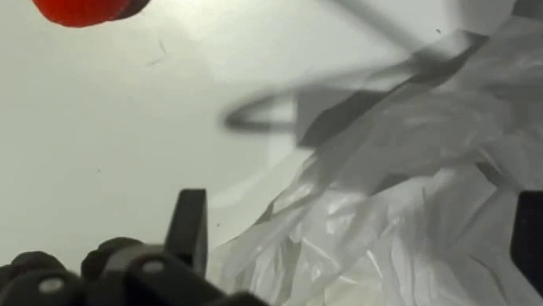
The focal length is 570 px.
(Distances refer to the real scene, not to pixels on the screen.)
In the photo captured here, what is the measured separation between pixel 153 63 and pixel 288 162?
0.08 meters

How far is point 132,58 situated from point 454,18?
0.485 ft

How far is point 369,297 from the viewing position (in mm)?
291

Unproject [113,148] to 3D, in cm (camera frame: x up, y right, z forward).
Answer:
(0.2, -8.0, 28.6)

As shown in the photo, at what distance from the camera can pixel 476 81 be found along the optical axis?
0.638ft

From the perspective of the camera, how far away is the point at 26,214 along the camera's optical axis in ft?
0.99

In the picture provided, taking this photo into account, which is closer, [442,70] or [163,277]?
[163,277]

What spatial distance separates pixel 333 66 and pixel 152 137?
0.10 meters

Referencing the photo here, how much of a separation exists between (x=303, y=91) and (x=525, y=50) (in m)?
0.10

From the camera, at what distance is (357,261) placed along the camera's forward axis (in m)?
0.28

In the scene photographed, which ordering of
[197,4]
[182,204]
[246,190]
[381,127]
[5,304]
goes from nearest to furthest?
[5,304] → [182,204] → [381,127] → [197,4] → [246,190]

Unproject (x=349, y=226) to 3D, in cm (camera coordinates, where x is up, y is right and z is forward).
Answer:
(-3.3, 3.4, 25.8)

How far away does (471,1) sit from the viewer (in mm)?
247

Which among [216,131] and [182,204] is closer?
[182,204]

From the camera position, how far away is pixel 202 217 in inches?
5.50

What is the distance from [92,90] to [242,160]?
0.08m

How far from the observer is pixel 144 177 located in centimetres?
28.9

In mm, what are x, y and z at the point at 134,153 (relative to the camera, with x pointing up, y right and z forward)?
(0, -68, 286)

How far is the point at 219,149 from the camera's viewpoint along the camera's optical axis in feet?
0.92

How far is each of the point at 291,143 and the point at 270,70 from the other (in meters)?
0.04

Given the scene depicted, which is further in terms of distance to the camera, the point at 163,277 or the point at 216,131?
the point at 216,131

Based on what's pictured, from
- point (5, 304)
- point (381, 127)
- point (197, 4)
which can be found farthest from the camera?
point (197, 4)

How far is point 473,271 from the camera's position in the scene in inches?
11.20
